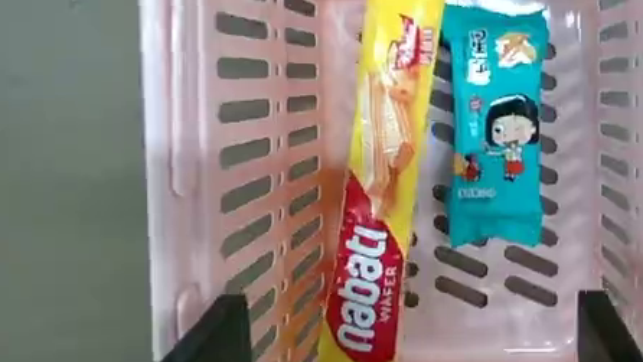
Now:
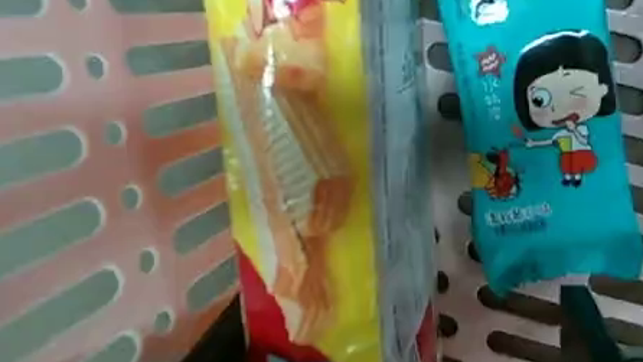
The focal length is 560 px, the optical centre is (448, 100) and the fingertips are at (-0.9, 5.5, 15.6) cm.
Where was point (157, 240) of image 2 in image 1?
[284, 169]
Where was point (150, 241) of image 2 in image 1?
[282, 168]
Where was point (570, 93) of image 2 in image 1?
[515, 128]
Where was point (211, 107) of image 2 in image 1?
[313, 102]
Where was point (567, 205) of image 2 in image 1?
[504, 191]
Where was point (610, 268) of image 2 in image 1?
[521, 236]
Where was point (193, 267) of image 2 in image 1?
[294, 191]
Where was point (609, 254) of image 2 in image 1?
[522, 225]
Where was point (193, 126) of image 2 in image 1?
[304, 111]
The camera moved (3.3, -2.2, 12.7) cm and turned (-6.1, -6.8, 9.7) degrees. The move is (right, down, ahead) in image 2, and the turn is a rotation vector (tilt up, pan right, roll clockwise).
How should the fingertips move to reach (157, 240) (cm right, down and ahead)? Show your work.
Match in image 1: (284, 169)
Lens distortion: small
With the camera's turn undone = (284, 169) rotated by (6.1, 6.8, -9.7) degrees = (363, 128)
Shift in x = 363 - 157 = 206 px
Pixels from centre = 363 - 448 = -85 px
Depth = (focal length · move right - pixels from centre · move ahead) / shift = (560 · 3.3 - (-85) · 12.7) / 206 = (1848 - (-1079.5)) / 206 = 2927.5 / 206 = 14.2 cm
Right of the camera = (x - centre x) · depth / focal length = (157 - 448) · 14.2 / 560 = -7.4 cm
Down from the camera = (y - centre y) · depth / focal length = (240 - 100) · 14.2 / 560 = 3.5 cm
Offset = (right, down, depth) - fingertips = (-7.4, 3.5, 14.2) - (-0.9, 5.5, 15.6) = (-6.5, -2.0, -1.4) cm
Would the fingertips close on that exact spot? no
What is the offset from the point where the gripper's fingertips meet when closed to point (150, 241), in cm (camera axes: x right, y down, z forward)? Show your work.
Match in image 1: (282, 168)
Lens distortion: small
With the camera's turn undone = (282, 168) rotated by (6.1, 6.8, -9.7) degrees = (361, 128)
Shift in x = 361 - 150 = 211 px
Pixels from centre = 361 - 448 = -87 px
Depth = (focal length · move right - pixels from centre · move ahead) / shift = (560 · 3.3 - (-87) · 12.7) / 211 = (1848 - (-1104.9)) / 211 = 2952.9 / 211 = 14.0 cm
Right of the camera = (x - centre x) · depth / focal length = (150 - 448) · 14.0 / 560 = -7.5 cm
Down from the camera = (y - centre y) · depth / focal length = (241 - 100) · 14.0 / 560 = 3.5 cm
Offset = (right, down, depth) - fingertips = (-7.5, 3.5, 14.0) - (-0.9, 5.5, 15.6) = (-6.6, -2.0, -1.6) cm
Would the fingertips close on that exact spot? no
